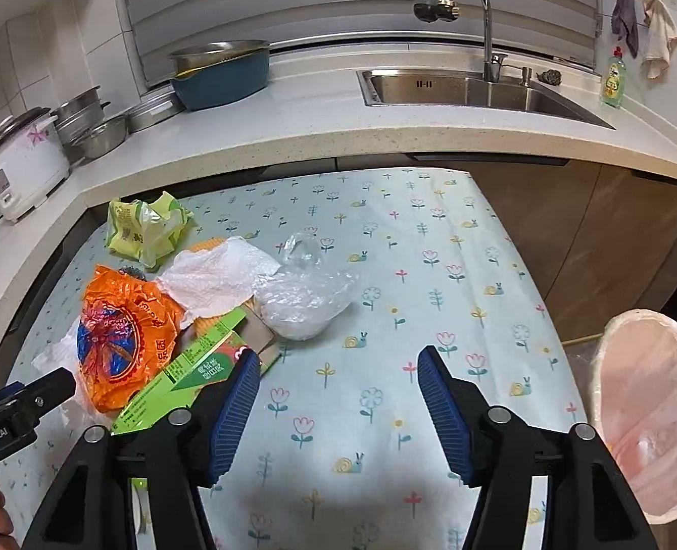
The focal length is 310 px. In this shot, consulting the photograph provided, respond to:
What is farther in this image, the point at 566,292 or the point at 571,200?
the point at 566,292

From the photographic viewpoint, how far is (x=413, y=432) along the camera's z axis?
0.616ft

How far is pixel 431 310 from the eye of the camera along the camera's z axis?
10.10 inches

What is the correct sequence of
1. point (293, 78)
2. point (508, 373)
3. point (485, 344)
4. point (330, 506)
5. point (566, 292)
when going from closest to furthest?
point (330, 506) → point (508, 373) → point (485, 344) → point (566, 292) → point (293, 78)

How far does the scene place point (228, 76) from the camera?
23.37 inches

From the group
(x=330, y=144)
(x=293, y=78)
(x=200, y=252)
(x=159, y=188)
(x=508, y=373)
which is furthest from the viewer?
(x=293, y=78)

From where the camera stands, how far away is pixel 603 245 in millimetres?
551

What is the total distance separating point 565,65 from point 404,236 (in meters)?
1.079

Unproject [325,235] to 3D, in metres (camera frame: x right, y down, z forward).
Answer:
(-0.015, -0.044, 0.345)

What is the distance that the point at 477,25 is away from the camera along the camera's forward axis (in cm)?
68.6

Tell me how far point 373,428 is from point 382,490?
4.5 centimetres

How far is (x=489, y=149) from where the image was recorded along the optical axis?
16.01 inches

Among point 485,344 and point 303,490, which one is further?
point 485,344

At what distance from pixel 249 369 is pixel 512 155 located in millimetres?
489

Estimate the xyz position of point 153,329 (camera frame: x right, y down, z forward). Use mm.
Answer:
(-158, 46, 232)

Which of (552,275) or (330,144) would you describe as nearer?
(330,144)

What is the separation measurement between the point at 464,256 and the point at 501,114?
327 millimetres

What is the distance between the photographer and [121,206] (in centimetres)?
32.9

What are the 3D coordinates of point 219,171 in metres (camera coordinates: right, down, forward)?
(-0.184, -0.159, 0.441)

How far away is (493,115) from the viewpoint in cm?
42.3

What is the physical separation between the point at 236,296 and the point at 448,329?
0.184 m

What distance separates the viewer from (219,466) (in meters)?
0.066

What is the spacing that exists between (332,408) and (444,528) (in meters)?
0.116
